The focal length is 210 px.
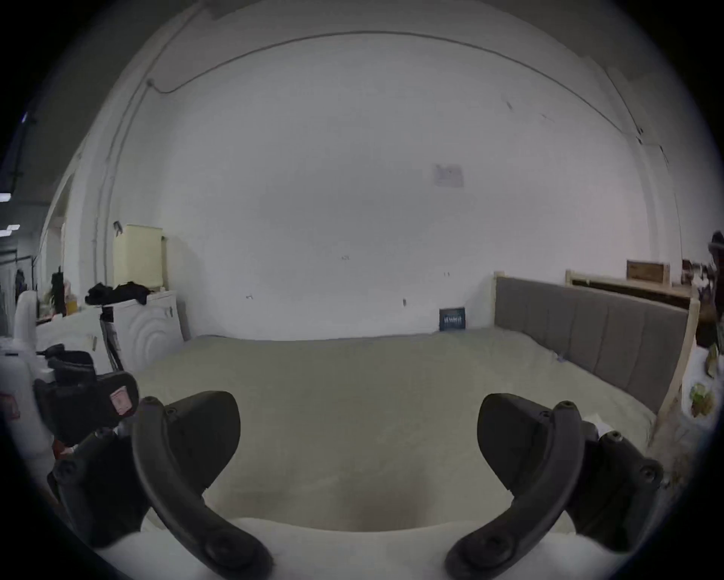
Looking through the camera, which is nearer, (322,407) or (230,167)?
(322,407)

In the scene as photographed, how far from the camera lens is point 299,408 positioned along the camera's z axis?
56.7cm

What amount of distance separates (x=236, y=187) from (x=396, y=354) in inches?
55.95

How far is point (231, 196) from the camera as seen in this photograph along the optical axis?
1183mm

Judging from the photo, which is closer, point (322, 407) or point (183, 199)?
point (322, 407)

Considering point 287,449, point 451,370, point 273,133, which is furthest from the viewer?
point 273,133

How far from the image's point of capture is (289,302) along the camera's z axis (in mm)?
1259

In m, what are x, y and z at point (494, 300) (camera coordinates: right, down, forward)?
(0.848, 0.066, 1.210)

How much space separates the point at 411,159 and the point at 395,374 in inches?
47.95

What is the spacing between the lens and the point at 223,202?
1.187 metres

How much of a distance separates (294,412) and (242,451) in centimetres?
20.4

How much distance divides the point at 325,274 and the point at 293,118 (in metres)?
1.124

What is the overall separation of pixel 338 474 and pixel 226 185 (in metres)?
1.642

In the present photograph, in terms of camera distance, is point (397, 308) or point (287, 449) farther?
point (397, 308)

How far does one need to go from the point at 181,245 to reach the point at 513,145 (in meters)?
2.626

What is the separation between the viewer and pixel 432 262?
1.233m

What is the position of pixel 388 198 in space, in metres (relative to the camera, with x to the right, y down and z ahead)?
(0.157, -0.545, 1.191)

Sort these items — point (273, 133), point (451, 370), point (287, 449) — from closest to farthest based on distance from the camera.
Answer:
1. point (287, 449)
2. point (451, 370)
3. point (273, 133)

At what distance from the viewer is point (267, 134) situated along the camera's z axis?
44.38 inches

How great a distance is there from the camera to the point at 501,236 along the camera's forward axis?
3.964 ft

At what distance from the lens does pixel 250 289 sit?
1.253 m

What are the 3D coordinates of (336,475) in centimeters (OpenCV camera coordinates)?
(-5.4, 38.3, 33.3)

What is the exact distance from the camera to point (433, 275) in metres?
1.243
